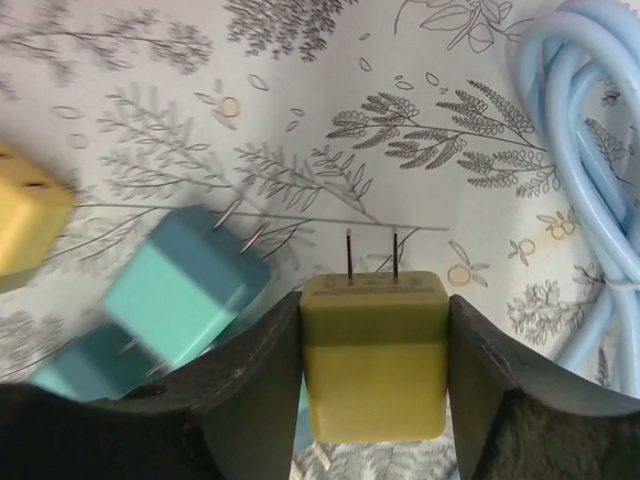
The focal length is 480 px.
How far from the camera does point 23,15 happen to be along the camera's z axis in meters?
0.19

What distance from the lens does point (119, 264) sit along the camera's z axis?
20.3cm

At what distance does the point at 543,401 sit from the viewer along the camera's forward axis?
0.06m

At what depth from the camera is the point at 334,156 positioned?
18.0 cm

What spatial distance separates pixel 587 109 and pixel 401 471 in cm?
16.1

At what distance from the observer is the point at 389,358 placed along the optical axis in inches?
5.06

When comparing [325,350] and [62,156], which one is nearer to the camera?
[325,350]

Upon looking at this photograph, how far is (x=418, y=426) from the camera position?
13.4 cm

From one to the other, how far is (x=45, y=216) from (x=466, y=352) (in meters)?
0.16

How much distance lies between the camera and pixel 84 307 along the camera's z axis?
20.9 cm

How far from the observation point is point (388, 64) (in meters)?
0.17

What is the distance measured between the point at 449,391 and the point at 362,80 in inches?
4.40

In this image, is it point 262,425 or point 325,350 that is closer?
point 262,425

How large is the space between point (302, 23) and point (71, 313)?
150mm

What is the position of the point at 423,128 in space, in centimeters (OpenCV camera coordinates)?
(3.8, -4.1, 17.2)

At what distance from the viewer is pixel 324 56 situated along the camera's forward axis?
17.5 cm

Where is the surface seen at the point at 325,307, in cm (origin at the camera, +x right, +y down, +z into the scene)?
(0.2, 1.8, 12.7)

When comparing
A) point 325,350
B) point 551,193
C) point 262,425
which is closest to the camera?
point 262,425

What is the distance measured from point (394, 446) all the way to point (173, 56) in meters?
0.18

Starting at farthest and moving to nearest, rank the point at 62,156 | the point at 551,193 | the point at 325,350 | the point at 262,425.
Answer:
the point at 62,156 → the point at 551,193 → the point at 325,350 → the point at 262,425

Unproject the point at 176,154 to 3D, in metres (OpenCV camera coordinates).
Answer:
(-0.054, -0.033, 0.191)

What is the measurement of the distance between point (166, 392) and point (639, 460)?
0.06 metres

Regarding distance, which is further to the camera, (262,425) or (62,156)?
(62,156)
